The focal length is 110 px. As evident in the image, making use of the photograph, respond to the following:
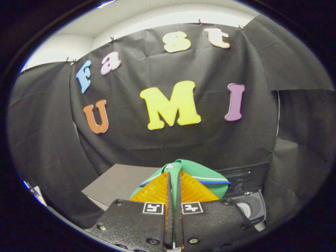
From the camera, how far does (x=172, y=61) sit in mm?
652

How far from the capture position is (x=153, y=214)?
5.2 cm

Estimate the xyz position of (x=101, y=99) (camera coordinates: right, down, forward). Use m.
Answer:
(-0.553, -0.261, 0.825)

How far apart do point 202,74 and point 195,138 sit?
1.644 feet

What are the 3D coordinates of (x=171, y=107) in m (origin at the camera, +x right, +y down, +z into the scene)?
(0.021, -0.134, 0.732)

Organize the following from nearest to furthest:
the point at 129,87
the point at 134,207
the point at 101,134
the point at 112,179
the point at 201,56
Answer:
the point at 134,207 < the point at 112,179 < the point at 201,56 < the point at 129,87 < the point at 101,134

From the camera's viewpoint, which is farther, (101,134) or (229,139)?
(101,134)

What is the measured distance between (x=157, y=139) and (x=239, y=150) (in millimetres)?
666

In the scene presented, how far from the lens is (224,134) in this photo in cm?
76.6

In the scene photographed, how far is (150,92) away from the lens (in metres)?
0.72

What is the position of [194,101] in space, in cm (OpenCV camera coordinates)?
(16.6, -17.6, 70.2)

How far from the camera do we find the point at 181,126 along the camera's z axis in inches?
30.50

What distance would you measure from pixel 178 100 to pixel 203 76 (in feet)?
0.81

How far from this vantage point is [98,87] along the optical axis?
2.643 feet

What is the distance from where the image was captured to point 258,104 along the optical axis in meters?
0.62

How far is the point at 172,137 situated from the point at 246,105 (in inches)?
24.09

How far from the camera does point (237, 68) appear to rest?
590mm

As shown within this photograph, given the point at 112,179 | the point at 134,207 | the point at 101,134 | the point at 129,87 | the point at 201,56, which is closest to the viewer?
the point at 134,207

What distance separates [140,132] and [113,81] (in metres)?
0.51

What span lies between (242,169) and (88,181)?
4.353 feet

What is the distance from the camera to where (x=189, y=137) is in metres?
0.80

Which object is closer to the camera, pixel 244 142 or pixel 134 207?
pixel 134 207
